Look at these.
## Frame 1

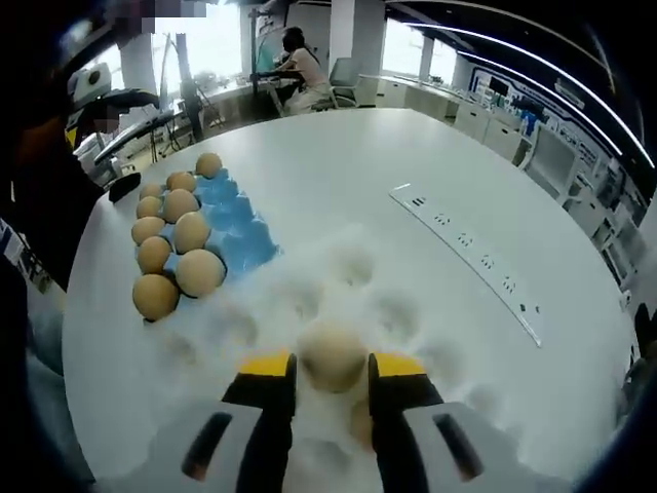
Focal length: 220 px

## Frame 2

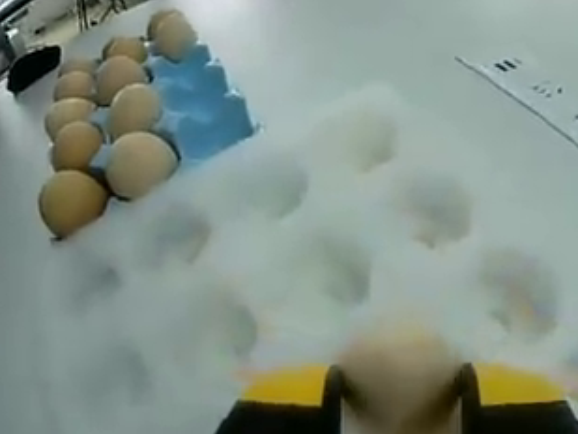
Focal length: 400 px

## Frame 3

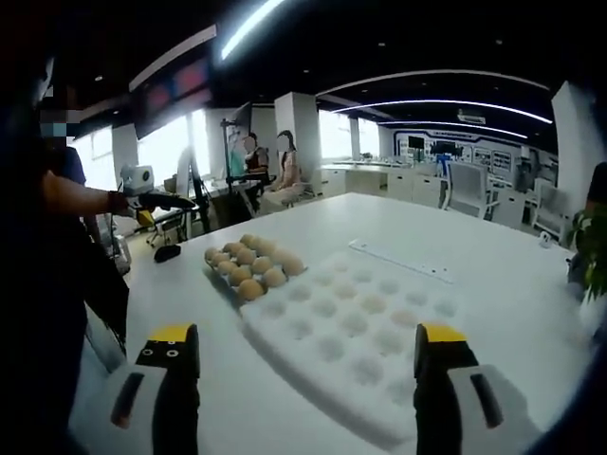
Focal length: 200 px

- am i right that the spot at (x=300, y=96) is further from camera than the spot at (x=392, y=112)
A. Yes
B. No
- B
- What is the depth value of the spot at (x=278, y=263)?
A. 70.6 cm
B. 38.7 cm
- B
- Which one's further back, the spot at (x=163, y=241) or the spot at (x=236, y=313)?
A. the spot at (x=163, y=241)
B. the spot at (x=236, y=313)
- A
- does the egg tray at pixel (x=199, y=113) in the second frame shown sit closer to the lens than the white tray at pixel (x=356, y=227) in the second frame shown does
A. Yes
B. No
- B
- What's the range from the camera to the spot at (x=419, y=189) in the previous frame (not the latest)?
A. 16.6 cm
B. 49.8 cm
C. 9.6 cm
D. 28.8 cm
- A
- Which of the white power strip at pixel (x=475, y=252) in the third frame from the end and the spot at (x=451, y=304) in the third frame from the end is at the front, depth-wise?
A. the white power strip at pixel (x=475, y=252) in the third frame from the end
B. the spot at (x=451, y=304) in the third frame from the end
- B
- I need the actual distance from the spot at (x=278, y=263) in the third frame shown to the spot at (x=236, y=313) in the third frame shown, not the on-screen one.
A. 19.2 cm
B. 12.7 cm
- B
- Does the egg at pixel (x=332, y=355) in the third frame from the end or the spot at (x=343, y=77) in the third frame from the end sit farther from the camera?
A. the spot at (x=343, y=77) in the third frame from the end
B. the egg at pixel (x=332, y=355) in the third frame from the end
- A
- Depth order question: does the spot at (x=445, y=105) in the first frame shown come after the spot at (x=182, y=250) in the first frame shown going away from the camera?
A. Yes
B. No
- A
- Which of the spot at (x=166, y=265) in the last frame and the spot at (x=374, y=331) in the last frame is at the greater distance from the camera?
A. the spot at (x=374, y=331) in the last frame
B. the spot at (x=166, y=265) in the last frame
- B
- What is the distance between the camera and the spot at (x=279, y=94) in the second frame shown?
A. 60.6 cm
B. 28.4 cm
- B
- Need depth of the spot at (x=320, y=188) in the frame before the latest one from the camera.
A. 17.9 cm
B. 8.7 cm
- A
